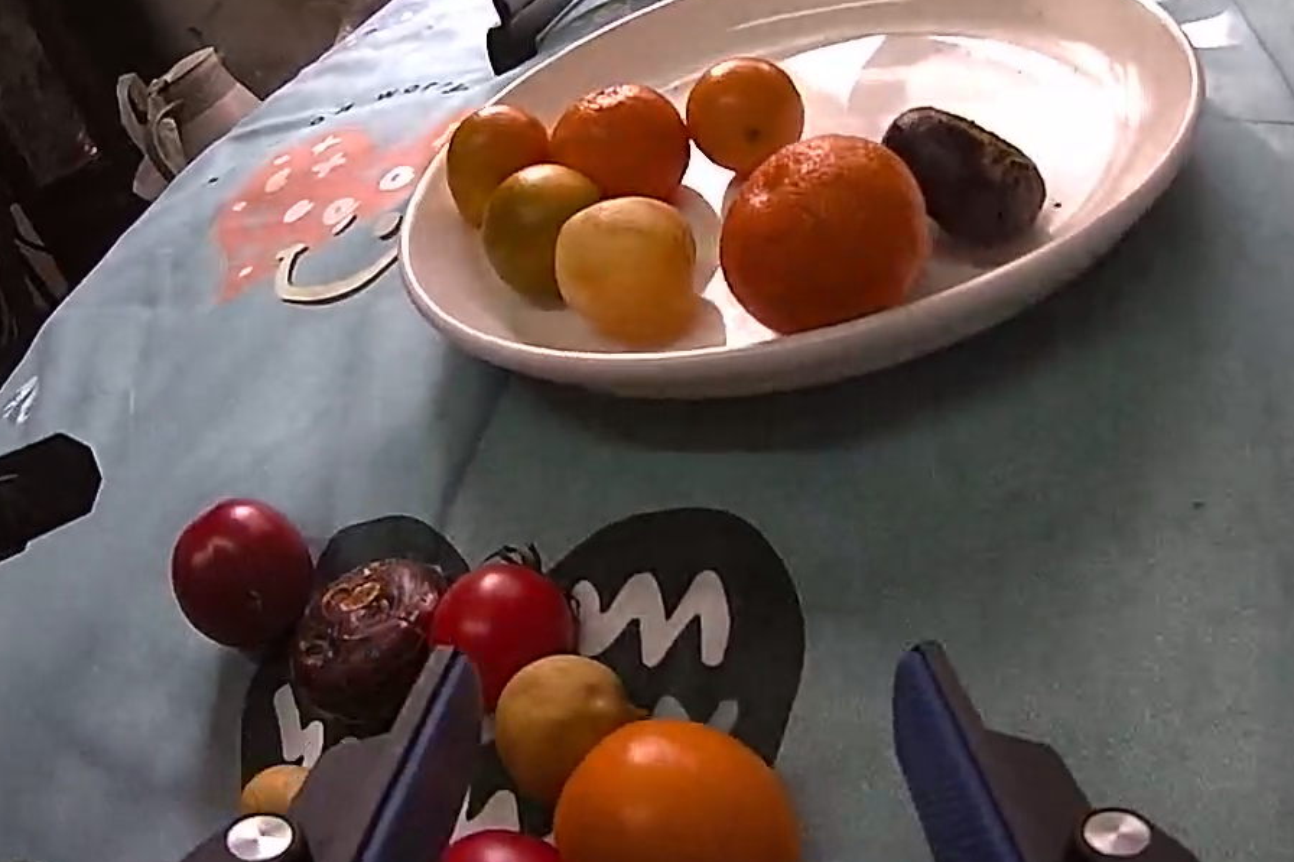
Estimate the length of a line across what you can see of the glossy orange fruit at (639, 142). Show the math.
Physical size ≈ 4.4 cm
Edges: (550, 134), (690, 148)
Size in the image = √((690 - 550)² + (148 - 134)²) = 141 px
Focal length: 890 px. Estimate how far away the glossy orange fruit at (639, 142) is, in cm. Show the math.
Distance = focal length · physical size / size in the image = 890 · 4.4 / 141 = 27.8 cm
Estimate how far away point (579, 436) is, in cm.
22.8
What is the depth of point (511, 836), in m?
0.138
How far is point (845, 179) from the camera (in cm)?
16.5
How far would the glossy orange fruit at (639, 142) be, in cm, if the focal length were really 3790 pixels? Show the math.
Distance = focal length · physical size / size in the image = 3790 · 4.4 / 141 = 118.3 cm
